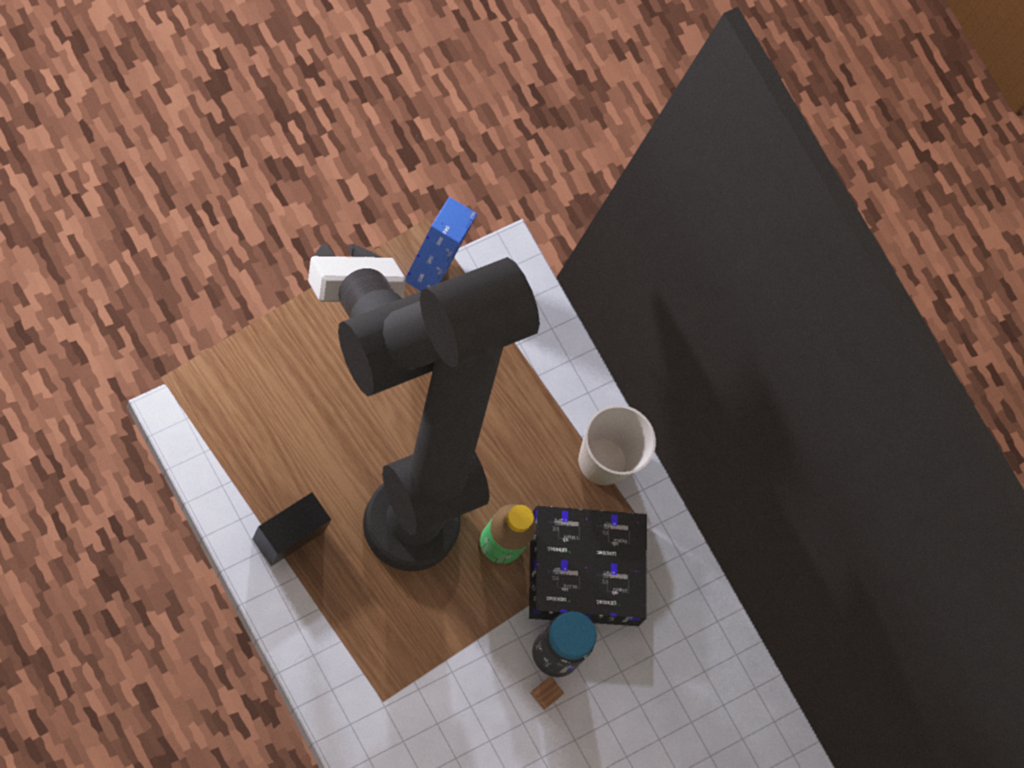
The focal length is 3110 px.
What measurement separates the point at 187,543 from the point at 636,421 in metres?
0.907

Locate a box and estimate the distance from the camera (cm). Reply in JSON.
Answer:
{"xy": [440, 245], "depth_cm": 373.5}

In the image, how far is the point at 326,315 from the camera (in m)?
3.845

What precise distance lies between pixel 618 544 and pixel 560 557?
0.075 meters

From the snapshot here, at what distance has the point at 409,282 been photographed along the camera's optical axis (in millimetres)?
3874

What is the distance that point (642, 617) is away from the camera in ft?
12.352

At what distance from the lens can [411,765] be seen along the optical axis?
3691 millimetres

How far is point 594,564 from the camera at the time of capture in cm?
377.4

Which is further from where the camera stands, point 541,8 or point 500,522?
point 541,8

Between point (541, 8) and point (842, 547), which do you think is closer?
point (842, 547)

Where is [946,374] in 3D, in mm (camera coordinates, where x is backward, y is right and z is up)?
(-3493, 487, 11)

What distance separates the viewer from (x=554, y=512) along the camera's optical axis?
378.4 centimetres

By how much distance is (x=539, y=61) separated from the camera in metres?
4.797

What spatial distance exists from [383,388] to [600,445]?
1.819 ft

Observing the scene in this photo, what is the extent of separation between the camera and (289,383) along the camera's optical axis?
12.493 feet

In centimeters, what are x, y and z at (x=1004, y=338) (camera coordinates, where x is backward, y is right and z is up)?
(-481.2, 76.1, 7.0)

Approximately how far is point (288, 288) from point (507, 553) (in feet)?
3.232

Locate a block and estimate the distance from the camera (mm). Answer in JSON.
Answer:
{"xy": [547, 693], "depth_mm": 3738}

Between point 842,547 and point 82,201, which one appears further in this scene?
point 82,201
